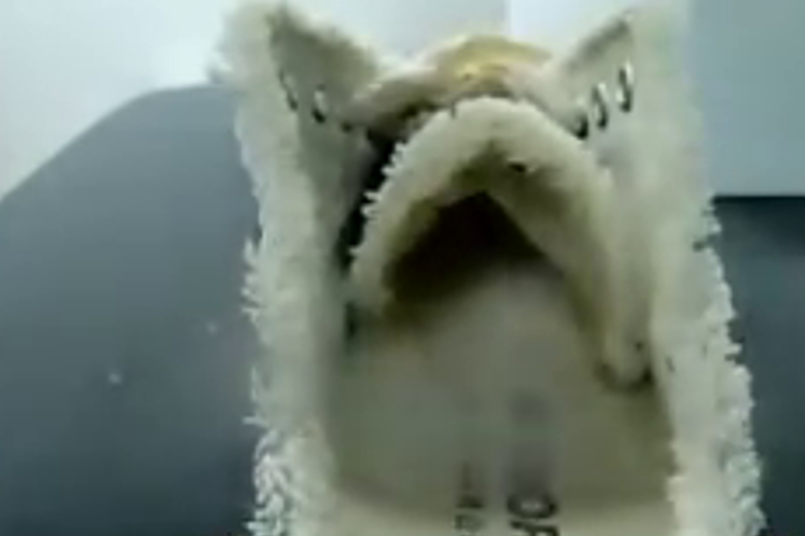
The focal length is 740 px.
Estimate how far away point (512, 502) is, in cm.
12.4
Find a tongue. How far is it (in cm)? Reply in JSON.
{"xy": [502, 152], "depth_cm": 13.1}
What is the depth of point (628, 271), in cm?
12.9
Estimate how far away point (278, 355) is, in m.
0.104
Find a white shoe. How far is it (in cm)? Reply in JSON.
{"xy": [502, 527], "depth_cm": 11.9}
